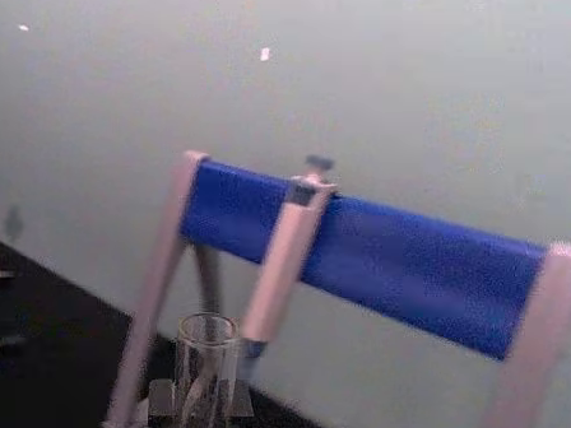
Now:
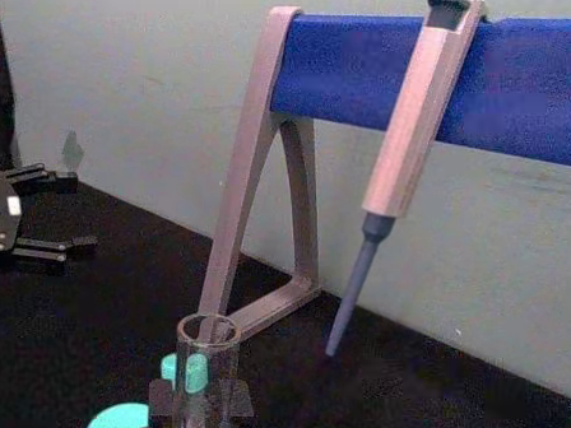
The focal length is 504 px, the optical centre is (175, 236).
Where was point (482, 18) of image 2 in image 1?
[333, 196]
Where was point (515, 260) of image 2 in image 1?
[378, 364]
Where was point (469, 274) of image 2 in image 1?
[345, 372]
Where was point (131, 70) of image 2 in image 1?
[72, 161]
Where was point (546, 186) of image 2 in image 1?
hidden
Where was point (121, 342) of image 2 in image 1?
[43, 424]
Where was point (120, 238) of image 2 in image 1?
[51, 316]
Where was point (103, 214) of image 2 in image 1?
[38, 289]
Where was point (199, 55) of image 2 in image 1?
[132, 158]
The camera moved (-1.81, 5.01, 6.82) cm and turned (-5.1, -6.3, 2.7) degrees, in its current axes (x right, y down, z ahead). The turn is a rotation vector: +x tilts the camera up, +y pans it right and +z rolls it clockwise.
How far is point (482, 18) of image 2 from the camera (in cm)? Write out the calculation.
Same point in image 1: (333, 196)
Lens distortion: small
With the camera's turn undone = (333, 196) rotated by (5.1, 6.3, -2.7) degrees = (395, 139)
Parallax in y = 139 - 18 = 121 px
Pixels from centre = 139 - 236 = -97 px
Depth = (focal length · move down - pixels from centre · move ahead) / parallax = (504 · 5.01 - (-97) · 6.82) / 121 = (2525.04 - (-661.54)) / 121 = 3186.58 / 121 = 26.3 cm
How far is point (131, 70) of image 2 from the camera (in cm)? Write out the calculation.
Same point in image 1: (72, 161)
Lens distortion: small
With the camera's turn undone = (72, 161) rotated by (5.1, 6.3, -2.7) degrees = (123, 120)
Parallax in y = 120 - 70 = 50 px
Pixels from centre = 120 - 236 = -116 px
Depth = (focal length · move down - pixels from centre · move ahead) / parallax = (504 · 5.01 - (-116) · 6.82) / 50 = (2525.04 - (-791.12)) / 50 = 3316.16 / 50 = 66.3 cm
